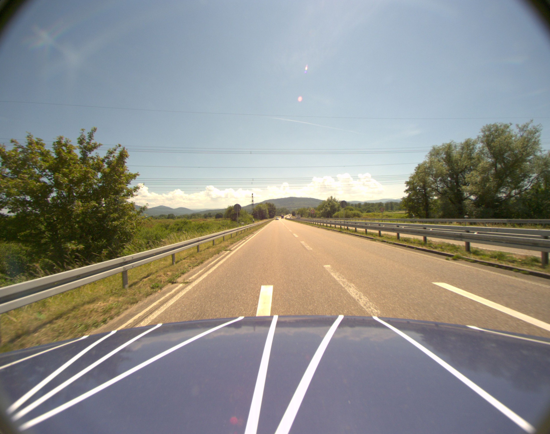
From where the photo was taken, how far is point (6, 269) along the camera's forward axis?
12.5 m

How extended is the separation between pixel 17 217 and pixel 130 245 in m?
3.16

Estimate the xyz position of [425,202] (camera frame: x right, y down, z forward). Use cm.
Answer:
(2914, -330, 3757)

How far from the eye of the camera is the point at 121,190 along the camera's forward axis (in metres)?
7.57

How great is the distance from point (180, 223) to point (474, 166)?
5394 centimetres

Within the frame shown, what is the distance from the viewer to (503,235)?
6.16 metres

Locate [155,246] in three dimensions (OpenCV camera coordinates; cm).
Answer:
(-1426, 320, 2285)

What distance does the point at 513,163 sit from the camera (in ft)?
86.1

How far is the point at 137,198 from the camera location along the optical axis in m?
9.98

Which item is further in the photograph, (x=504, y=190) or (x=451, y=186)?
(x=451, y=186)

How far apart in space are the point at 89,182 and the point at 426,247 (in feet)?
43.7

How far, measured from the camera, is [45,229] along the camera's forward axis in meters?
6.74

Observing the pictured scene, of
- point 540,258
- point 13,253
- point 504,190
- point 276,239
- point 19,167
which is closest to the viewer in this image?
point 540,258

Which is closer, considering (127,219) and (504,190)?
(127,219)

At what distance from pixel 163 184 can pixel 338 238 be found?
48045mm

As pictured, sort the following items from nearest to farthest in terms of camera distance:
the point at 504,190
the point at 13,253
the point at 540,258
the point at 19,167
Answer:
the point at 540,258 → the point at 19,167 → the point at 13,253 → the point at 504,190

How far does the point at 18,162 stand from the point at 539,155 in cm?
4933

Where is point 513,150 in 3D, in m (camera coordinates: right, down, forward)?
(31.10, -8.95, 25.30)

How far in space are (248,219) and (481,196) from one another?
3752 cm

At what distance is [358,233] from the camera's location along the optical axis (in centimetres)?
1418

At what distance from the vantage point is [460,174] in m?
34.4

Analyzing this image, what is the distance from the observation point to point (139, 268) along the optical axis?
4609 mm

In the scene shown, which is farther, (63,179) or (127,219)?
(127,219)
